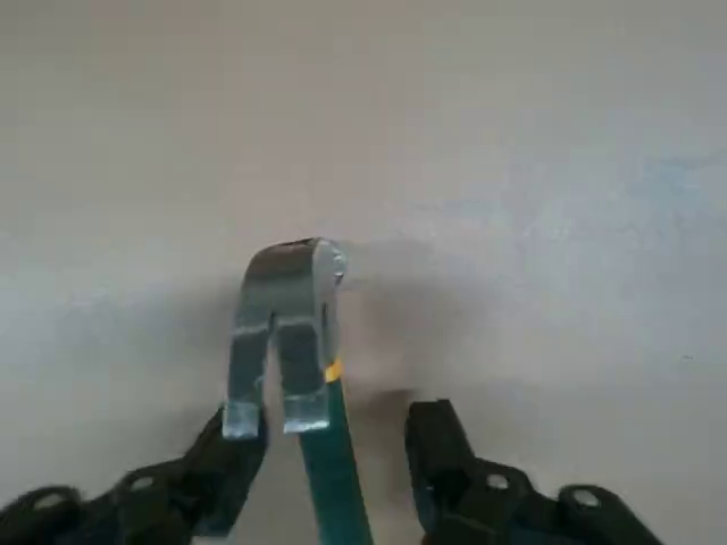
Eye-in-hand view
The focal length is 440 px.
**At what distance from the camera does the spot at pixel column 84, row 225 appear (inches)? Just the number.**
8

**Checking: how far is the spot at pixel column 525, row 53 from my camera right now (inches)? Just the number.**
7

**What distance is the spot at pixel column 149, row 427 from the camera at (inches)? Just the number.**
8

